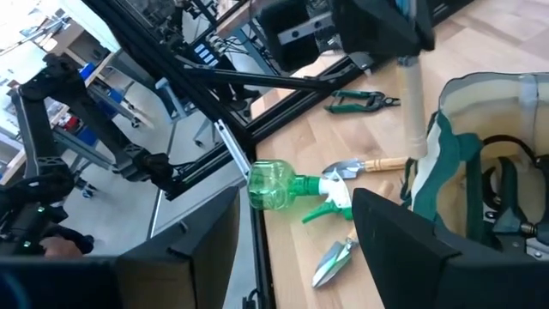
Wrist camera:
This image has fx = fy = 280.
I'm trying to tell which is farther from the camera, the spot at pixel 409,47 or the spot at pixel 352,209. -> The spot at pixel 409,47.
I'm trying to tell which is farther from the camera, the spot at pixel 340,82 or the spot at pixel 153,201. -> The spot at pixel 153,201.
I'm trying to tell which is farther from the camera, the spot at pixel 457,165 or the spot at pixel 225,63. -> The spot at pixel 225,63.
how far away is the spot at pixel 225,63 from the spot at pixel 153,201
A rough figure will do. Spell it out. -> One hundred sixty-seven centimetres.
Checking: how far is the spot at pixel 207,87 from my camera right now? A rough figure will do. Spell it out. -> Fifty-eight centimetres.
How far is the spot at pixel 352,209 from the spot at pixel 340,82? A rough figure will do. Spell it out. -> Fifty-three centimetres.
